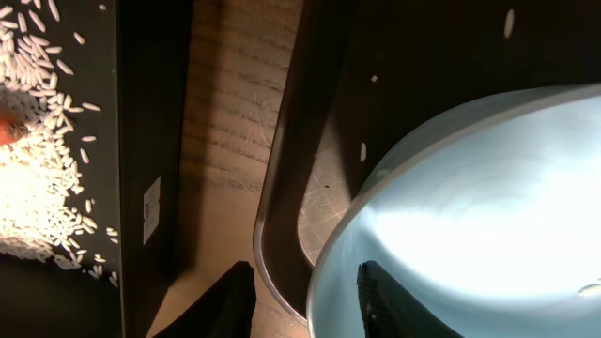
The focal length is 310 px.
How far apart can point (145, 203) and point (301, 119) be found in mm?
59

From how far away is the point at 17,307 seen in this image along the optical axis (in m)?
0.154

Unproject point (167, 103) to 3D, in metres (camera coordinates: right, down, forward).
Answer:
(-0.044, -0.022, 0.100)

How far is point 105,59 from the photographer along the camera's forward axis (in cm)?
10.9

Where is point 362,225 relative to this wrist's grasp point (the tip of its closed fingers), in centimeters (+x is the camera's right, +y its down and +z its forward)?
(2.2, -1.4, 1.3)

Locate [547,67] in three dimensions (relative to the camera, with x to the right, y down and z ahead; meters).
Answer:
(0.068, -0.029, 0.084)

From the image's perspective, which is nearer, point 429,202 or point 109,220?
point 429,202

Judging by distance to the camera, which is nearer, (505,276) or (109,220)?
(505,276)

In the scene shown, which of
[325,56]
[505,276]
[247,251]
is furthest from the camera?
[247,251]

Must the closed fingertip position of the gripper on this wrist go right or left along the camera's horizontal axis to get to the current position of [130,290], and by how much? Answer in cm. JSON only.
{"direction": "left", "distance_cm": 6.0}

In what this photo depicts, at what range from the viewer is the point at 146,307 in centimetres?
12.9

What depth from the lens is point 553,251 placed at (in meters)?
0.107

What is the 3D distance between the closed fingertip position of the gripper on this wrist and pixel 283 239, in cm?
3.2

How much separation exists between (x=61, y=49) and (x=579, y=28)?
0.537ft

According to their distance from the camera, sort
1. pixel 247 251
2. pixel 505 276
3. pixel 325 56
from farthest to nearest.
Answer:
pixel 247 251 → pixel 505 276 → pixel 325 56

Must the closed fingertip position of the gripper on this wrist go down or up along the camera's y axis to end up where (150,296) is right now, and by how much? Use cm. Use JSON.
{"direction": "down", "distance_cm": 2.2}

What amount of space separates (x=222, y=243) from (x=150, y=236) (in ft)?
0.116

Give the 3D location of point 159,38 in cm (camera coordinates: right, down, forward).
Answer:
(-4.0, -3.7, 8.5)

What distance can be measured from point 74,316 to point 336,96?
0.171 meters

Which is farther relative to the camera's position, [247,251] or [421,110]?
[247,251]

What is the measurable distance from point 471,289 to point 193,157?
123 millimetres

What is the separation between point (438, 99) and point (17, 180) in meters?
0.184

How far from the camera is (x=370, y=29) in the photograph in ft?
0.292

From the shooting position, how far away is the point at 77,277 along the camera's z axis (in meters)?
0.165

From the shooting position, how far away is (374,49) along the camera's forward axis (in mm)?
91

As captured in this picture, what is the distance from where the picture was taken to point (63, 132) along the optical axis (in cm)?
12.6

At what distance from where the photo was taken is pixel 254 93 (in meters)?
0.106
